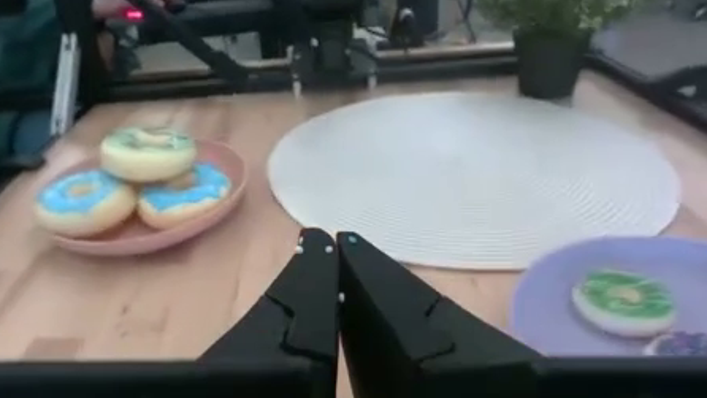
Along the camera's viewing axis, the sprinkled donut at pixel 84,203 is 16.0 inches out.
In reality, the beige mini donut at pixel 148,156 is 3.0 inches wide.
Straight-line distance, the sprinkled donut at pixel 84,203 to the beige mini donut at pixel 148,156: 2.4 inches.
